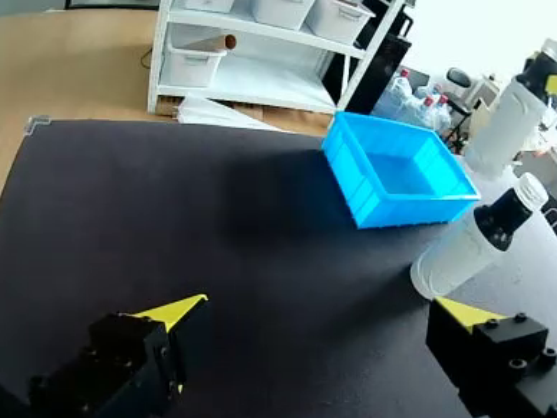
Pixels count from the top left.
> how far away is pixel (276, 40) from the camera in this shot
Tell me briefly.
The z-distance from the camera to pixel (276, 40) is 1734 mm.
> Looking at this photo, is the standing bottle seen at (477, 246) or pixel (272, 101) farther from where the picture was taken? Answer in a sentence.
Between the standing bottle seen at (477, 246) and pixel (272, 101), the one lying at greater depth is pixel (272, 101).
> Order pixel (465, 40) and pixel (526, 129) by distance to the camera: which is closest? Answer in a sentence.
Weighing pixel (465, 40) against pixel (526, 129) for camera distance, the nearer is pixel (526, 129).
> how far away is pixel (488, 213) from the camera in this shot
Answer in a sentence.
In this image, the depth of pixel (488, 213) is roughly 270 mm.
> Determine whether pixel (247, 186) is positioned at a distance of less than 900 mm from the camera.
Yes.
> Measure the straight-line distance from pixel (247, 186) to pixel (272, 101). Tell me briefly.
The distance of pixel (247, 186) from pixel (272, 101) is about 1372 mm.
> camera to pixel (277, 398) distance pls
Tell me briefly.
From the lens, pixel (277, 398) is about 231 mm away.
